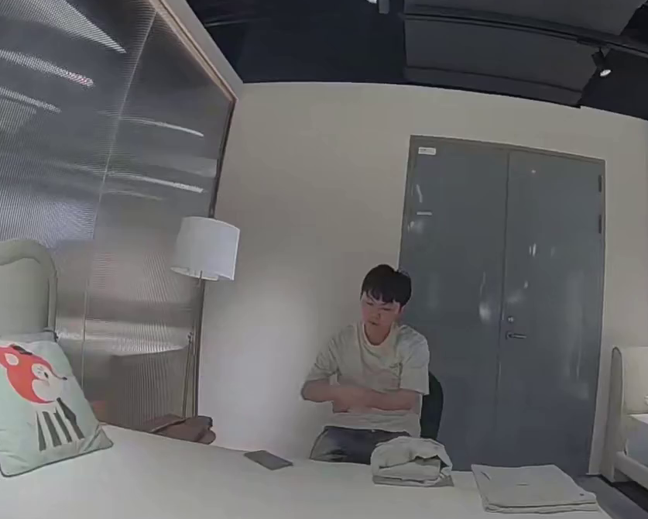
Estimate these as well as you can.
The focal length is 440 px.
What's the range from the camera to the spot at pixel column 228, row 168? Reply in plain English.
Relative to the camera, the spot at pixel column 228, row 168 sits at a depth of 324.0 cm.
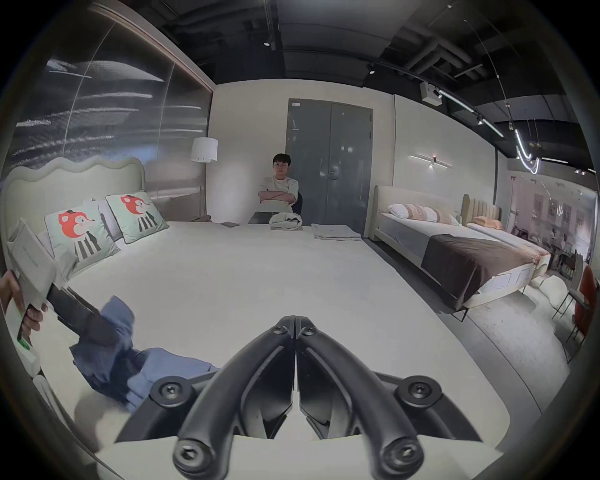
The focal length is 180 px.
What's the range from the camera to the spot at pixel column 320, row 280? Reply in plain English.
Relative to the camera, the spot at pixel column 320, row 280 sits at a depth of 58.6 cm.
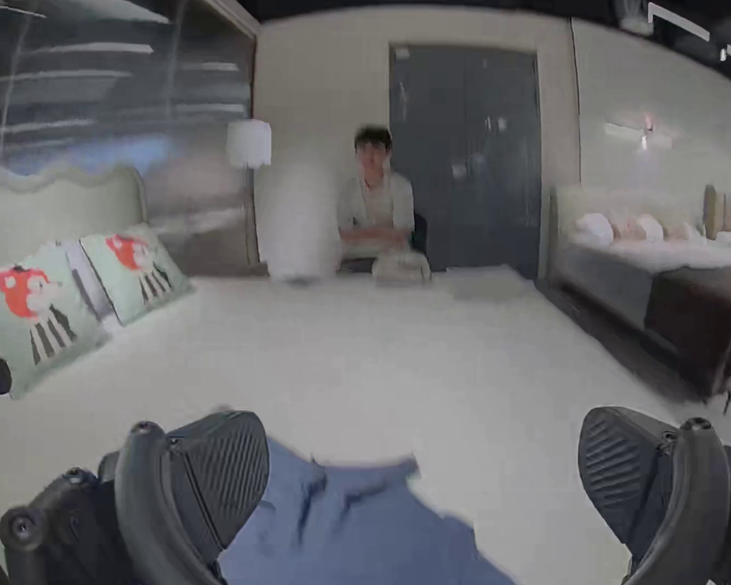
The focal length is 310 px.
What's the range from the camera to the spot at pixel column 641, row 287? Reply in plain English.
Relative to the camera, the spot at pixel column 641, row 287 sits at a depth of 127.0 cm.
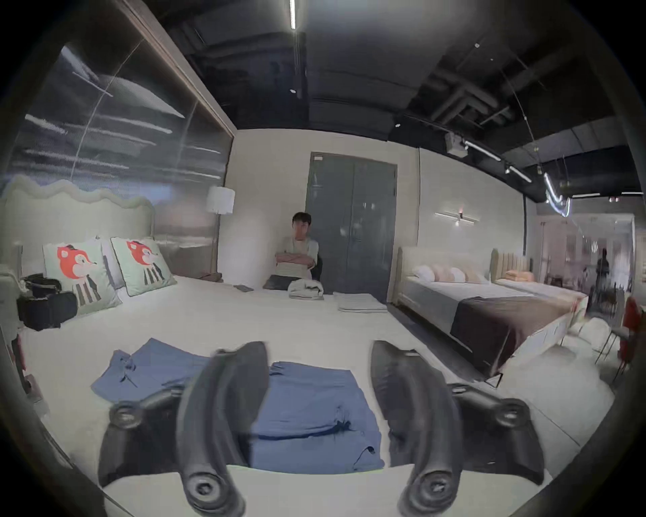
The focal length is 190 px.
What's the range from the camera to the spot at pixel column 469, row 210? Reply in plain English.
Relative to the camera, the spot at pixel column 469, row 210 sits at a depth of 291.2 cm.
